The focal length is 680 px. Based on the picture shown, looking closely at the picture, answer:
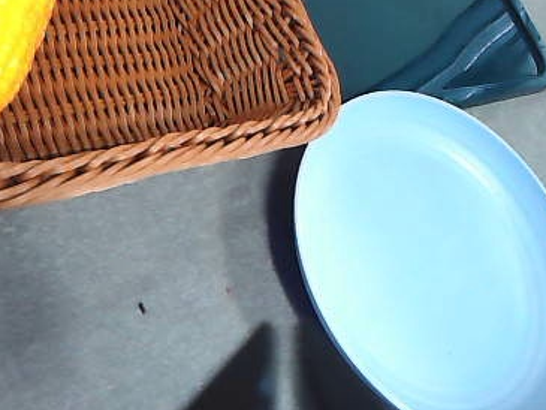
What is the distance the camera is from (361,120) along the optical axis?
40.2cm

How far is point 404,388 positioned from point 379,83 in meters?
0.195

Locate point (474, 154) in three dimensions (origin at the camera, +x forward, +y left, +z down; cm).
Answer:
(44.1, -13.2, -3.3)

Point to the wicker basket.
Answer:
[142,136]

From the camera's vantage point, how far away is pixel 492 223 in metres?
0.437

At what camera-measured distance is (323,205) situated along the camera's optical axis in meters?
0.377

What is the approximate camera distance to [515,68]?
0.519m

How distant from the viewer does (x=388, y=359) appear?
1.163 feet

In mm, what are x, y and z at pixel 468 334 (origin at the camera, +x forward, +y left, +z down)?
(388, -111, 73)

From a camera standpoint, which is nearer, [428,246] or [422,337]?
[422,337]

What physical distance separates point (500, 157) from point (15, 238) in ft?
0.984

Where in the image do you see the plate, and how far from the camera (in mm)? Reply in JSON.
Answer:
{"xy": [440, 267], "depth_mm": 400}

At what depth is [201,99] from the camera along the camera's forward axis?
36.1 cm

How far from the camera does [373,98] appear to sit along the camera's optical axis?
39.9 centimetres

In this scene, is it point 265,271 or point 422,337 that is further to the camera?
point 422,337

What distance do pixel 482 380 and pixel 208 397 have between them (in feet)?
0.527

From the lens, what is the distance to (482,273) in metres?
0.415

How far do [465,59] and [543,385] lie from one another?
0.769 feet

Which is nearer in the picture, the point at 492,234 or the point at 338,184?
the point at 338,184
